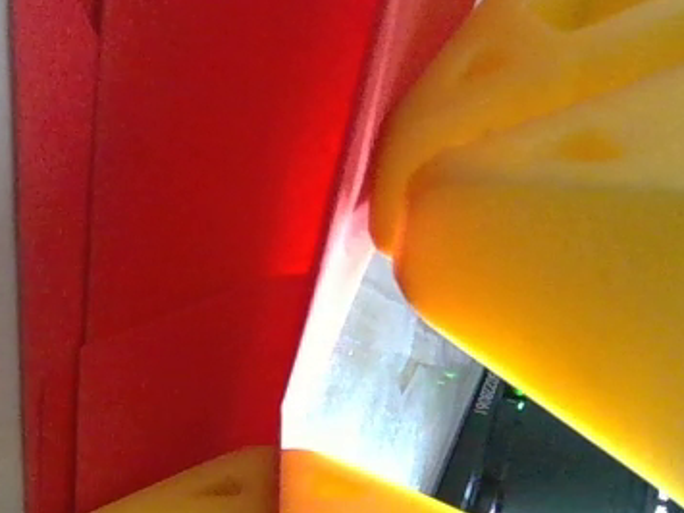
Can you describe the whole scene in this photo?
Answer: A large, flat red surface with creases or seams fills much of the left side, and smooth yellow-orange gripper fingers come in from the right and the bottom. Between them is a brightly lit, whitish-grey surface, with part of a black device showing small green lights at the lower right.
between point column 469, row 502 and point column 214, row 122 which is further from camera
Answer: point column 469, row 502
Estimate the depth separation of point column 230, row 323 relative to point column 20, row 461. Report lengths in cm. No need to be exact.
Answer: 2cm
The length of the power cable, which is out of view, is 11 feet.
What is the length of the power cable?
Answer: The power cable is 11 feet long.
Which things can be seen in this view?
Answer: In view are a red flat-sided object, yellow-orange gripper fingers, a bright whitish-grey surface, and part of a black device with green lights.
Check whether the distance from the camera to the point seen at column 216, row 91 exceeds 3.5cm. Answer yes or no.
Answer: yes
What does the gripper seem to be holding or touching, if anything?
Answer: It seems to be touching or holding a flat red object, though the close view makes it hard to be certain.
